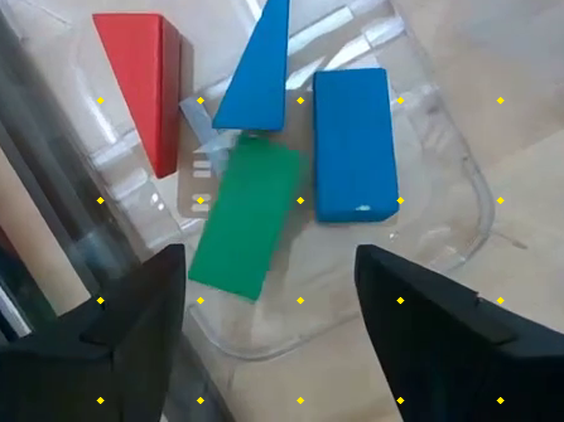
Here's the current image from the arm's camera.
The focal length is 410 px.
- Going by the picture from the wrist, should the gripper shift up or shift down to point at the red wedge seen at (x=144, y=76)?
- up
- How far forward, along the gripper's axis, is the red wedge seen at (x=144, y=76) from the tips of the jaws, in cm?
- 6.0 centimetres
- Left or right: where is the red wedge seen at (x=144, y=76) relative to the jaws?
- left
